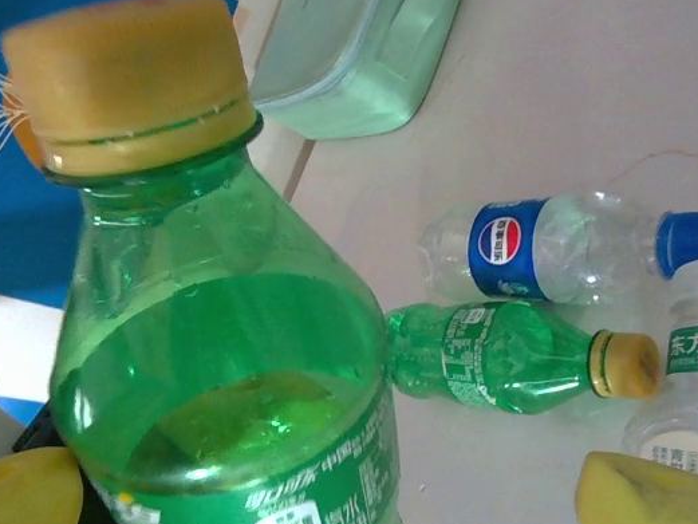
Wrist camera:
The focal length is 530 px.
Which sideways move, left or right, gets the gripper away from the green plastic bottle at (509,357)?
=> left
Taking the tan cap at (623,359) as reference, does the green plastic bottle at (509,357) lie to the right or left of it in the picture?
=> left
